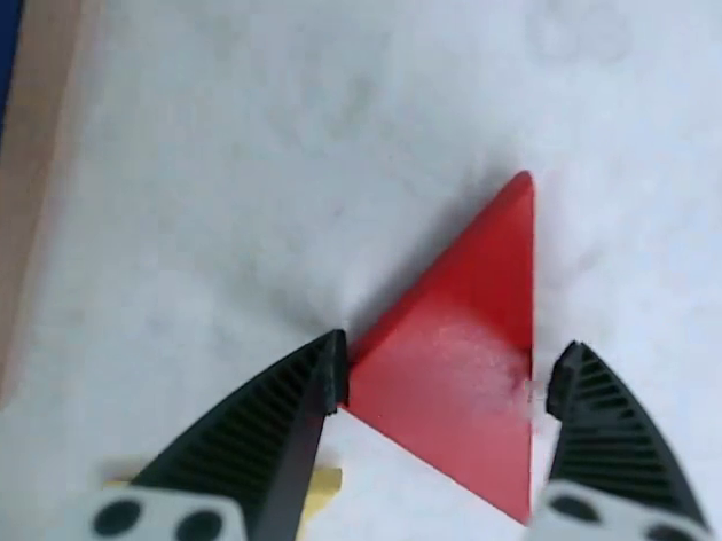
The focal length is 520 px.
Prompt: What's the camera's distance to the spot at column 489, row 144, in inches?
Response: 3.9

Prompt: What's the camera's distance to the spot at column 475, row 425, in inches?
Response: 4.8

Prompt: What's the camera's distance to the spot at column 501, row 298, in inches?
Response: 4.2

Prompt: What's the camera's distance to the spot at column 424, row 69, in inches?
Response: 3.7

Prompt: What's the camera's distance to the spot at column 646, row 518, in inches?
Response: 2.8

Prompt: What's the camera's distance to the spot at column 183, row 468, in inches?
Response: 3.3

